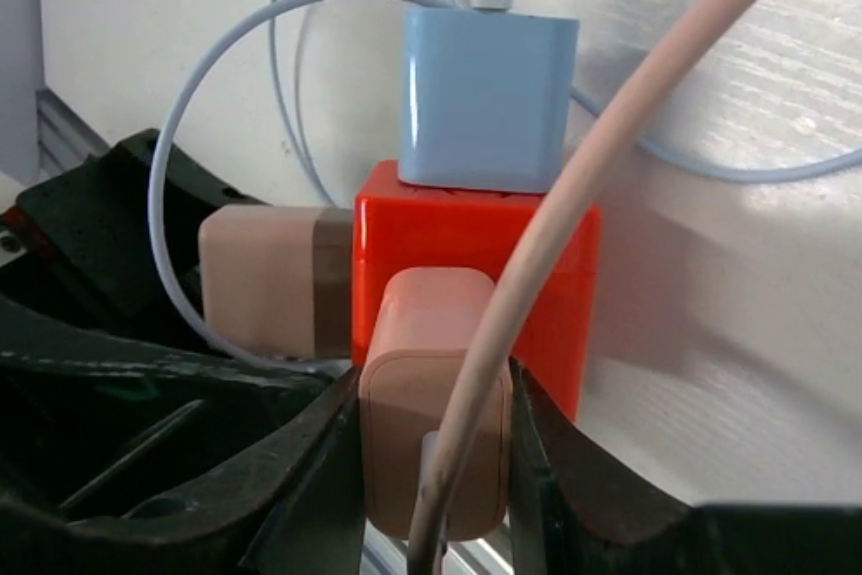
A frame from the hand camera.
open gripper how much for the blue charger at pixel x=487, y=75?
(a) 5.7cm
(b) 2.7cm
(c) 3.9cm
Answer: c
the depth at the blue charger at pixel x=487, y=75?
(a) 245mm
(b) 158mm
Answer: b
